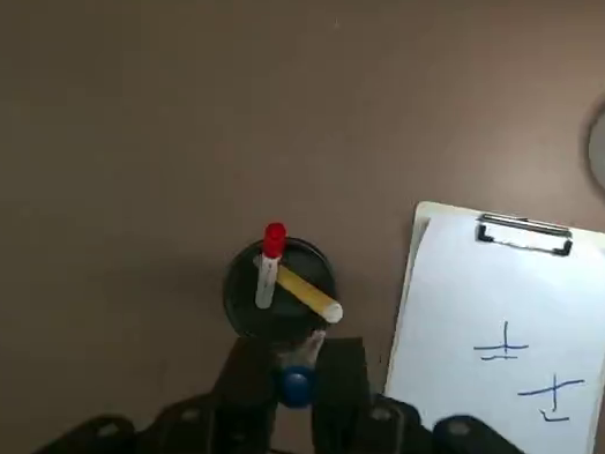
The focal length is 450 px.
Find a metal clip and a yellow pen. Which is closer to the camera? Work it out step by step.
Metal clip: pixel (522, 231), depth ≈ 44.5 cm
Yellow pen: pixel (307, 294), depth ≈ 35.3 cm
Depths: 35.3 < 44.5
Answer: yellow pen
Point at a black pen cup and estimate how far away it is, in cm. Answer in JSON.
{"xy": [279, 294], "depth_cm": 41.7}
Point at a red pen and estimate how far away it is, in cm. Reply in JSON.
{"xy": [270, 254], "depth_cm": 33.4}
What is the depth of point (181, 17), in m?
0.441
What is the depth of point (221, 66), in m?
0.443
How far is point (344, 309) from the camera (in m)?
0.446
